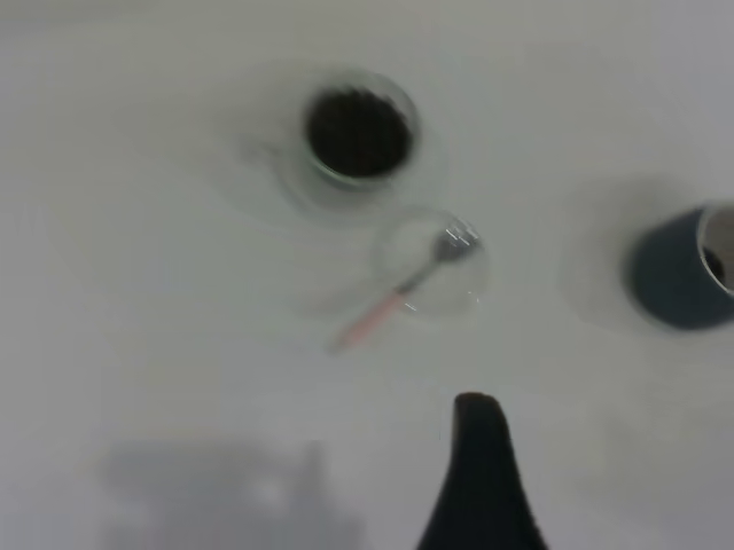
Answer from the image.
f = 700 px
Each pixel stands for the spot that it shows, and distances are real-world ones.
1. Kindly provide the distance between the point at (258, 345) and the point at (452, 359). Roughly is fine. Use a full sentence.
The vector from the point at (258, 345) to the point at (452, 359) has a length of 0.14 metres.
2. Based on this photo, what's the distance between the point at (440, 96) and the point at (100, 130)? Roughly is fine. Use a full sentence.
Taking depth into account, the point at (440, 96) and the point at (100, 130) are 0.27 metres apart.
3. Tell me the distance between the point at (563, 497) and the point at (215, 368). Roughly is fine. Use a full sentence.
The point at (563, 497) and the point at (215, 368) sit about 0.26 metres from each other.
